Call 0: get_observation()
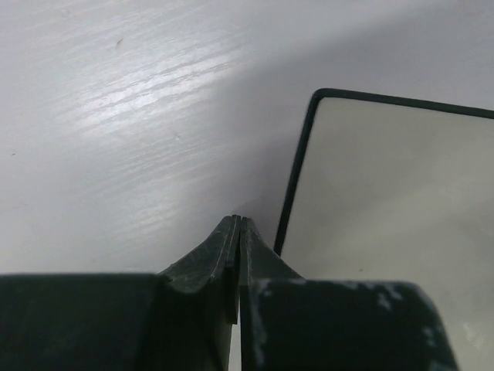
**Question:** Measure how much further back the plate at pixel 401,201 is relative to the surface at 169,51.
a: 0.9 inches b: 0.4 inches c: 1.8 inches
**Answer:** a

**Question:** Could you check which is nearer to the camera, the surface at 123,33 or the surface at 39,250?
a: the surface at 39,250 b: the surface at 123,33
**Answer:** b

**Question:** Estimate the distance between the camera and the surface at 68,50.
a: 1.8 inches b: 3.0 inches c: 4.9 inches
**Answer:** c

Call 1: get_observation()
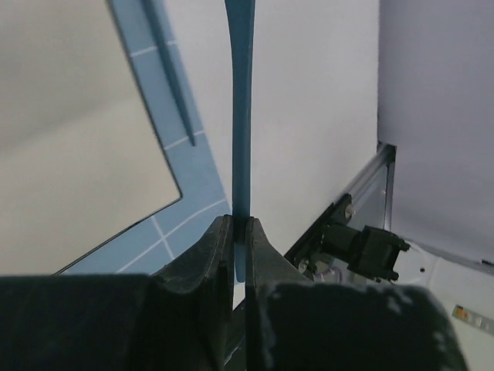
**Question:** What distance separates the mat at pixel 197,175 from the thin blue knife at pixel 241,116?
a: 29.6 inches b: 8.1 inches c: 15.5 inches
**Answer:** b

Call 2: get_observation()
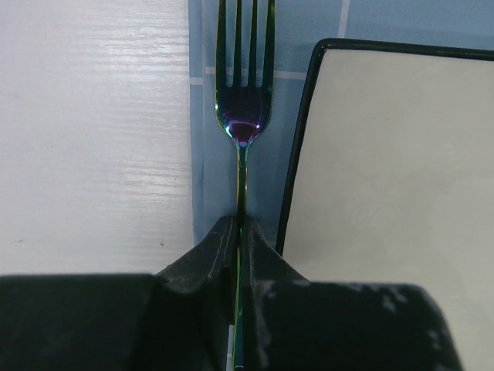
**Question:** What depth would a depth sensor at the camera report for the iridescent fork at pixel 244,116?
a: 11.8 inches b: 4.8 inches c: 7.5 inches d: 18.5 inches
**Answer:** b

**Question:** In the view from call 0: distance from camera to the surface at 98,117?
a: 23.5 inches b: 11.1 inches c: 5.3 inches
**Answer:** c

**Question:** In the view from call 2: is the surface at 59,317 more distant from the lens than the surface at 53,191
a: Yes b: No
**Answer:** b

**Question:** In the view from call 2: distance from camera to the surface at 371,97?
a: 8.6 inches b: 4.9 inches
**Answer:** b

